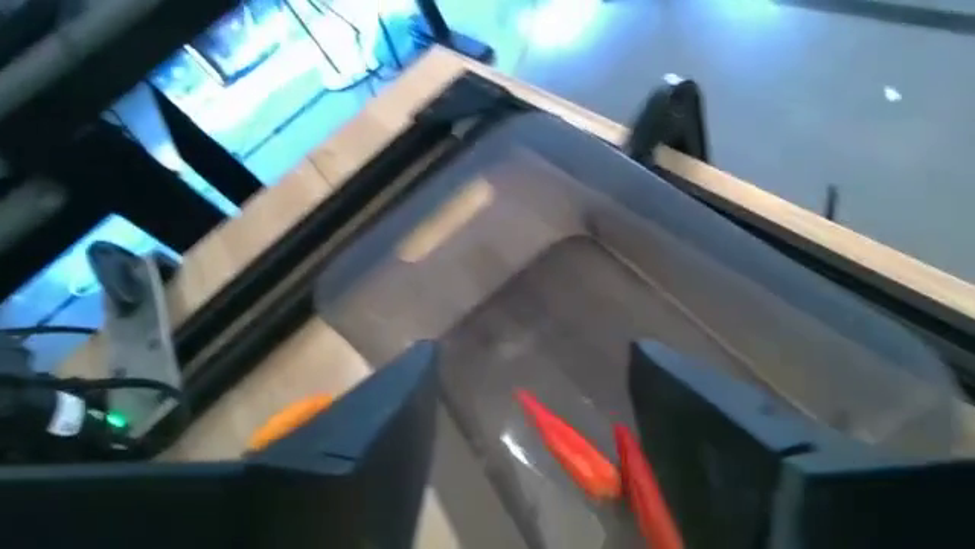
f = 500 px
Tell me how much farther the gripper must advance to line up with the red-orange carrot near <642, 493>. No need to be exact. Roughly 6 centimeters.
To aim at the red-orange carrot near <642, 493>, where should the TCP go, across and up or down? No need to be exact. Right: 5 centimeters and down: 9 centimeters.
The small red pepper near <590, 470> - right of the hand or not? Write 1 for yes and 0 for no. 1
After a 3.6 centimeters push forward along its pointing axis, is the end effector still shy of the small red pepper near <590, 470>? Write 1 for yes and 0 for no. 1
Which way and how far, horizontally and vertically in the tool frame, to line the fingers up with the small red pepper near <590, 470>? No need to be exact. Right: 3 centimeters and down: 10 centimeters.
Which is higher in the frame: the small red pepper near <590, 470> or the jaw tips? The jaw tips.
